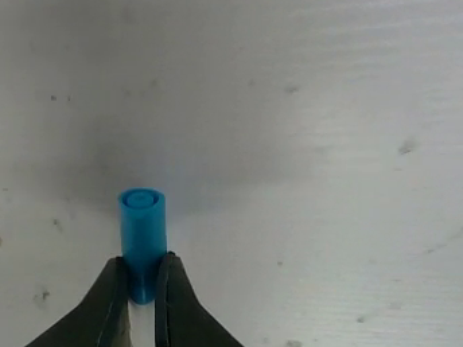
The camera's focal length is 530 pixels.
The object referred to as the blue cap at (141, 205) is roughly 3.2 cm long.
The real width of the blue cap at (141, 205) is roughly 1.2 cm.
The blue cap at (141, 205) is at a depth of 13.8 cm.
